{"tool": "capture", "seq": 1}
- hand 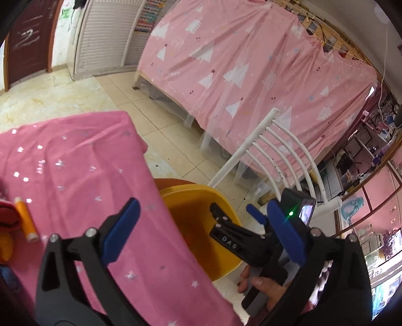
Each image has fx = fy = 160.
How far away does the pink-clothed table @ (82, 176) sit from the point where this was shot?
Depth: 15.8 centimeters.
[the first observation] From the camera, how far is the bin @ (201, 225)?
Roughly 45.2 centimeters.
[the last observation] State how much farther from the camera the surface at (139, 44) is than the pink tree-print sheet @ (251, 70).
The surface at (139, 44) sits 63.3 centimeters further back.
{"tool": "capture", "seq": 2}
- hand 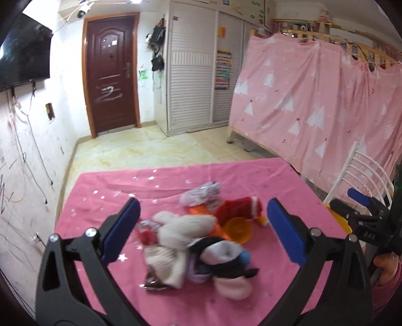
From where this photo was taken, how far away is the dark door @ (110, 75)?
I'd say 183.9 centimeters.
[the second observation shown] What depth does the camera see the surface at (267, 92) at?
Roughly 147.9 centimeters.
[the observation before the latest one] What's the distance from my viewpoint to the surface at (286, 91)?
It's about 102.6 centimeters away.
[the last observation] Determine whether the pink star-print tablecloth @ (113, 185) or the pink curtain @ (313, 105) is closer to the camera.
The closer one is the pink star-print tablecloth.
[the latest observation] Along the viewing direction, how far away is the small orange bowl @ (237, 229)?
The depth is 21.6 centimeters.
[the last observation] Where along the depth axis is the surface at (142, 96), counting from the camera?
Roughly 228.1 centimeters.
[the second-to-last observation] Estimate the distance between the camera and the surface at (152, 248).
Depth: 14.9 centimeters.
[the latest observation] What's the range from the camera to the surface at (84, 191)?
Estimated at 26.9 centimeters.
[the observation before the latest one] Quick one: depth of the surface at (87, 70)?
About 132.2 centimeters from the camera.
